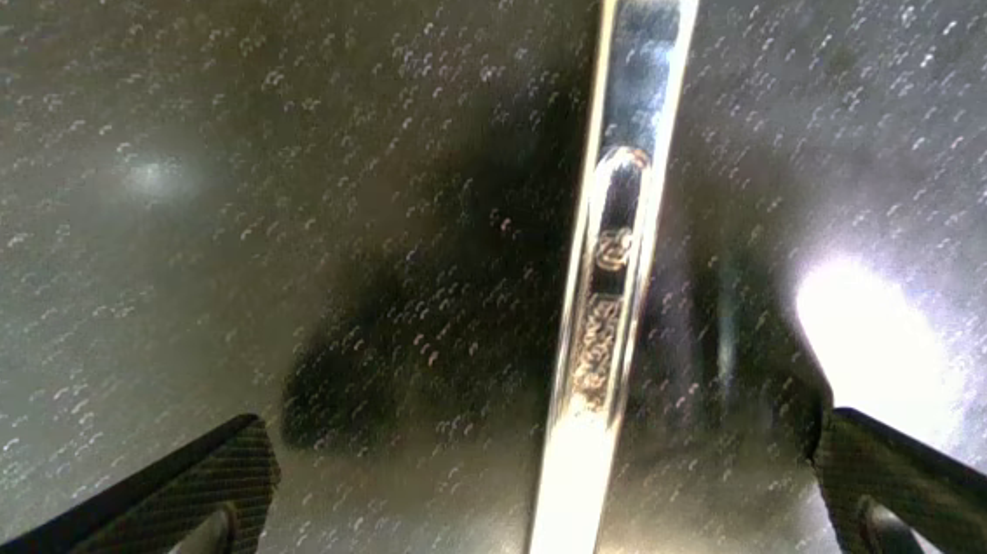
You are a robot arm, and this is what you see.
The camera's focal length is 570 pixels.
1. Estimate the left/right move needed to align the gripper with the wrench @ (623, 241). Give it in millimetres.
14 mm right
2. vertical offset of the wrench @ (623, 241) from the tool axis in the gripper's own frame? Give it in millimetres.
33 mm up
